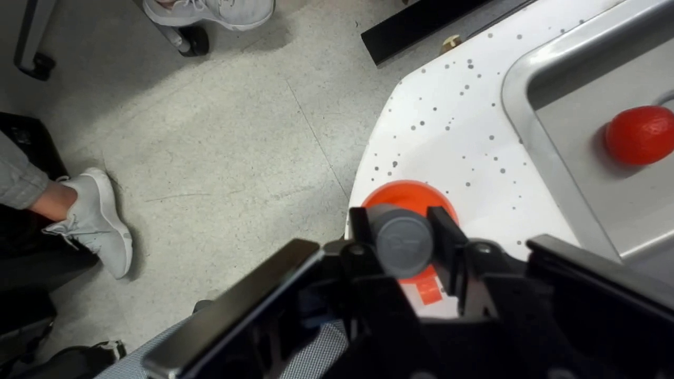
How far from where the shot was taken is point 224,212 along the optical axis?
828mm

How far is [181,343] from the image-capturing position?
8.4 centimetres

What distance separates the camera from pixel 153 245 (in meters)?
0.860

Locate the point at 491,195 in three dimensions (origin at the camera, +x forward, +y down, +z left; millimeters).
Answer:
(239, 3, -96)

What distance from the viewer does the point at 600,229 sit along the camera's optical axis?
0.739ft

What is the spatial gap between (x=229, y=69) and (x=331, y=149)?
0.285m

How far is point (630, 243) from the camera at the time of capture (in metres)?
0.281

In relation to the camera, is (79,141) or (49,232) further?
(79,141)

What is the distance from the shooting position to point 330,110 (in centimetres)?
78.7

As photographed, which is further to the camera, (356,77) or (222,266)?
(222,266)

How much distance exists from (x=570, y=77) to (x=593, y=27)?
56 millimetres

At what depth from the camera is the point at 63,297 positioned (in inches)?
35.74

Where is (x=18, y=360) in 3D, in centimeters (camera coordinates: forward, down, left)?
(91.7, 40.7, 75.3)

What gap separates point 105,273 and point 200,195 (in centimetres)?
30.0

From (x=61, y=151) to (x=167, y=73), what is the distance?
0.321 metres

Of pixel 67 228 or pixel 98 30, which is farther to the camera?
pixel 98 30

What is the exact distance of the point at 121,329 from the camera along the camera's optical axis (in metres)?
0.887

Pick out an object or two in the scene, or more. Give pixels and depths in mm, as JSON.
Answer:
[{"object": "orange cup", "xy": [405, 193], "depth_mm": 209}]
